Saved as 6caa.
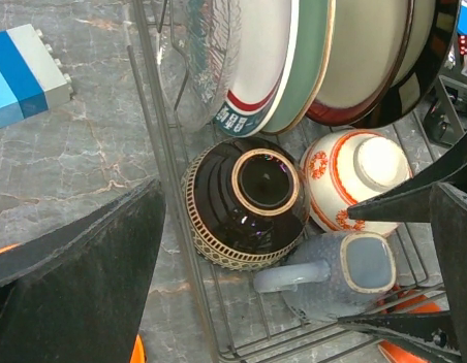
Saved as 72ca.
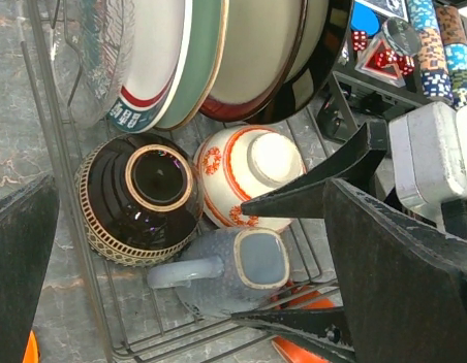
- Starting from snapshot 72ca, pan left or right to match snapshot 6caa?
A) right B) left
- B) left
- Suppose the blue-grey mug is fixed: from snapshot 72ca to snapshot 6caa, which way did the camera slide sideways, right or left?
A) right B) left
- B) left
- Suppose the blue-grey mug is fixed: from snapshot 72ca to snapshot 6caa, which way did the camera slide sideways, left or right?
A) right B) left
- B) left
